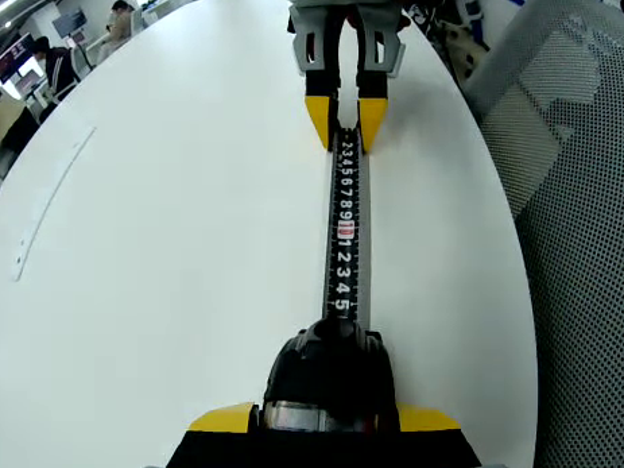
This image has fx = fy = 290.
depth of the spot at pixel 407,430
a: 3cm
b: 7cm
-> b
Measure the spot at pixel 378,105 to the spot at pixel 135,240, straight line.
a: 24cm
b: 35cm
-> a
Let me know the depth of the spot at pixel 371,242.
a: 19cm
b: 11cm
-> a
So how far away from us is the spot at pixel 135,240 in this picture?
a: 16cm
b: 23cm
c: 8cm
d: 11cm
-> b
